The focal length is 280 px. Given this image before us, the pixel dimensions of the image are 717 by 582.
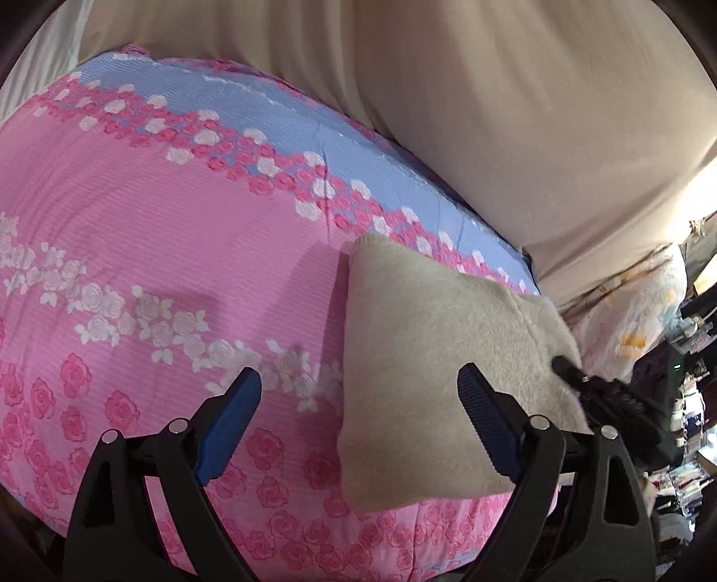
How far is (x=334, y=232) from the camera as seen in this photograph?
1.113 ft

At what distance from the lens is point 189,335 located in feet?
0.649

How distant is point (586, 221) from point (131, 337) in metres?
0.851

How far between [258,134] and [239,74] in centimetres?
22.4

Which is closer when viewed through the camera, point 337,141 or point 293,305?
point 293,305

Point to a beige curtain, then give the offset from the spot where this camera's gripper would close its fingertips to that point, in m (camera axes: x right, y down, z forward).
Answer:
(493,112), offset (0.224, -0.333, 0.214)

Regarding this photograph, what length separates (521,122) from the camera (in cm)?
34.7

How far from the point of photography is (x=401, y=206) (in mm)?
456

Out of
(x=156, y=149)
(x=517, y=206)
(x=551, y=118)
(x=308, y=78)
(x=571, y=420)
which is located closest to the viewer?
(x=571, y=420)

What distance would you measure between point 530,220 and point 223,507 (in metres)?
0.728

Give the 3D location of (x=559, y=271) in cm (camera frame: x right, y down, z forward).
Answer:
(56.4, -6.0, 62.5)

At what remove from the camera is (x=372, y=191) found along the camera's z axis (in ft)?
1.400

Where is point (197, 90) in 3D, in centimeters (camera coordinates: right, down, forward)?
(-26.9, -33.6, 30.4)

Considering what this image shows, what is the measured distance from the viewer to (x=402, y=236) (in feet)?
1.378

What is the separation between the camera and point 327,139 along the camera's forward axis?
0.421 metres

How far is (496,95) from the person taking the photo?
31.7 cm

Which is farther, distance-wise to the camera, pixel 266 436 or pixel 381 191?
pixel 381 191

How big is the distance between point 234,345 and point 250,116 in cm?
35.5

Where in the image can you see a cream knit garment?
[430,358]
